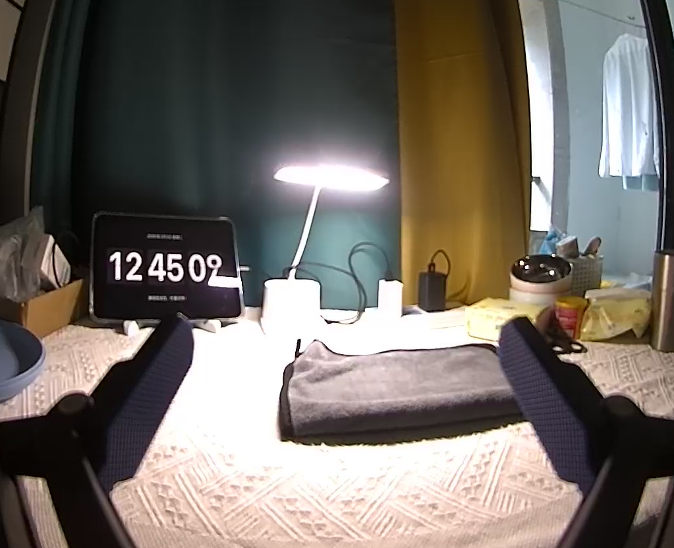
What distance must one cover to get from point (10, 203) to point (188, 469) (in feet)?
1.87

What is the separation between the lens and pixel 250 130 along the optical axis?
26.10 inches

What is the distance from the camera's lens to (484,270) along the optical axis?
0.74 m

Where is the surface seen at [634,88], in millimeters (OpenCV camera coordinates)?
(1545, -878, 1488)

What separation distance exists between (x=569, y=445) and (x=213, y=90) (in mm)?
725

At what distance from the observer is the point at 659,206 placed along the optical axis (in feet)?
3.30

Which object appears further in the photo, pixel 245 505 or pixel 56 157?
pixel 56 157

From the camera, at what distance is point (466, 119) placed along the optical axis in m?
0.67

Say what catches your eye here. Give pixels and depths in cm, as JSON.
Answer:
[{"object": "lamp", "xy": [331, 178], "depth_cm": 54.8}, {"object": "counter", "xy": [345, 503], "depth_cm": 26.8}]

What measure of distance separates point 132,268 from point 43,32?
456 millimetres

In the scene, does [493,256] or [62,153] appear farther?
[493,256]

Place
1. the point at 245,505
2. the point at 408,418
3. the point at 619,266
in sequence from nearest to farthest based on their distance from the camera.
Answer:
1. the point at 245,505
2. the point at 408,418
3. the point at 619,266

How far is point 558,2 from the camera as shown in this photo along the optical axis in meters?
1.99

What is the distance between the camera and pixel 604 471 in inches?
2.22

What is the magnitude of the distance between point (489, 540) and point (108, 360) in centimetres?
46.1

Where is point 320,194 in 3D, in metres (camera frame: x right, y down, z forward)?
(-0.029, -0.138, 0.691)

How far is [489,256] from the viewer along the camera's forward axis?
73.6 centimetres

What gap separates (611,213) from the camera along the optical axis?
2.25 m
